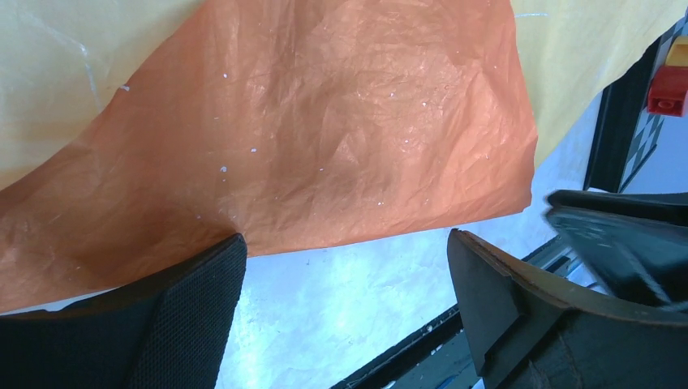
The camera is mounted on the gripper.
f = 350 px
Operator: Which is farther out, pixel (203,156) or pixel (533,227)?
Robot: Pixel (533,227).
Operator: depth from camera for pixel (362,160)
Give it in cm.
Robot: 17.6 centimetres.
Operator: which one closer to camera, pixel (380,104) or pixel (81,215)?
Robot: Pixel (81,215).
